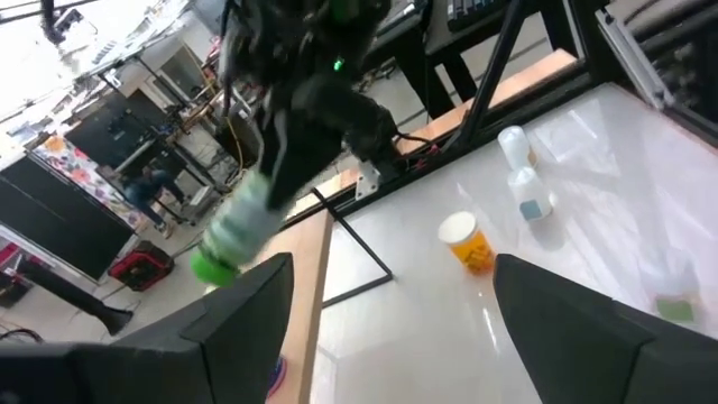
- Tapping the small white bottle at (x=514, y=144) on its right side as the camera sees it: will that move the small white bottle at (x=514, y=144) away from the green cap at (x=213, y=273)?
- No
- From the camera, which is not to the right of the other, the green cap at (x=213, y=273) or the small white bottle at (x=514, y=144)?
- The green cap
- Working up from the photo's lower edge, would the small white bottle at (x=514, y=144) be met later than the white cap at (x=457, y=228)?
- Yes
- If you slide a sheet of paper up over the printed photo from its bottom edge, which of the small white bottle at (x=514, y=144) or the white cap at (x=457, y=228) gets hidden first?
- The white cap
